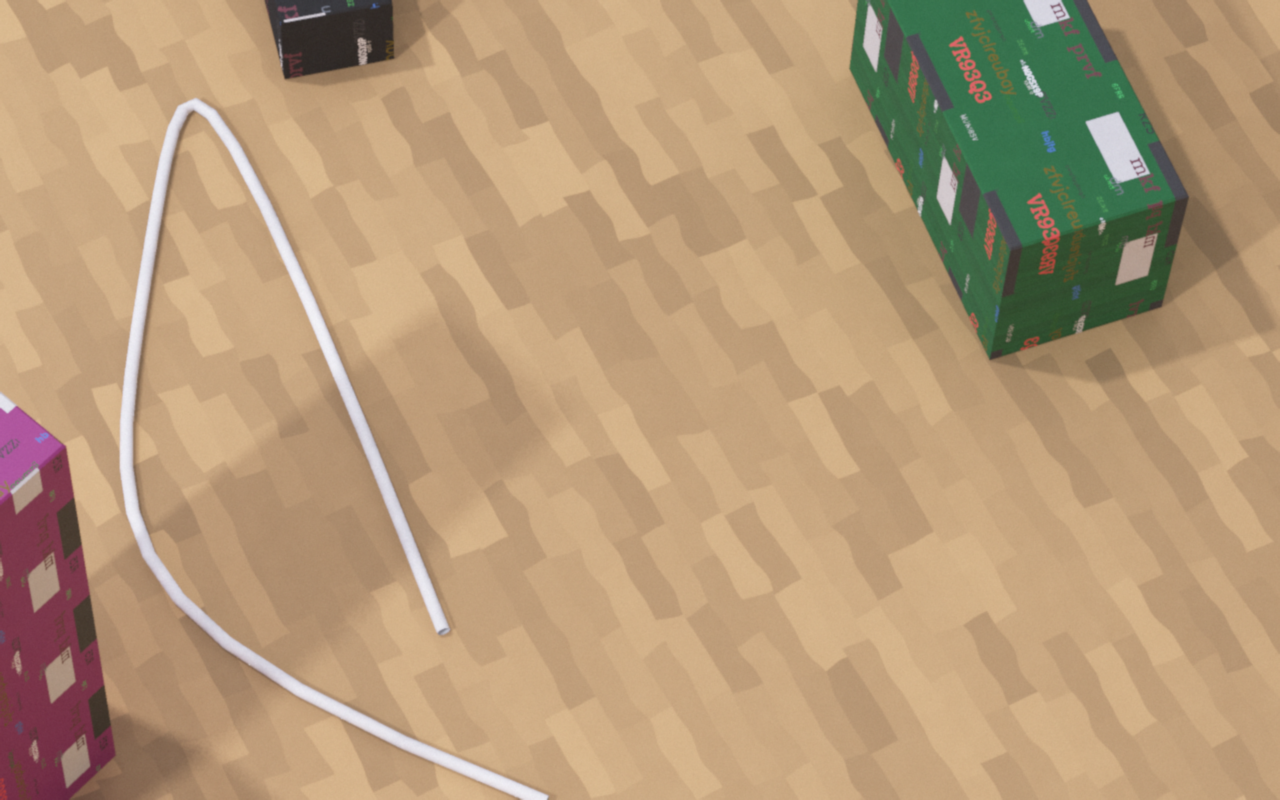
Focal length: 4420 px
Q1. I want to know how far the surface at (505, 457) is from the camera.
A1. The distance between the lens and the surface at (505, 457) is 1.58 m.

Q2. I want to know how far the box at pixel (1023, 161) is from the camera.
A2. The distance between the lens and the box at pixel (1023, 161) is 1.56 m.

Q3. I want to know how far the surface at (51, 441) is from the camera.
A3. The distance between the lens and the surface at (51, 441) is 1.34 m.

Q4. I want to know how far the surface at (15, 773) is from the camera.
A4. The distance between the lens and the surface at (15, 773) is 1.46 m.

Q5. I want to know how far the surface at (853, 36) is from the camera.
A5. The distance between the lens and the surface at (853, 36) is 1.65 m.

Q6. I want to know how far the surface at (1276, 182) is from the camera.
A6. The distance between the lens and the surface at (1276, 182) is 1.65 m.

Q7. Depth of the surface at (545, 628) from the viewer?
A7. The estimated depth of the surface at (545, 628) from the camera is 1.55 m.

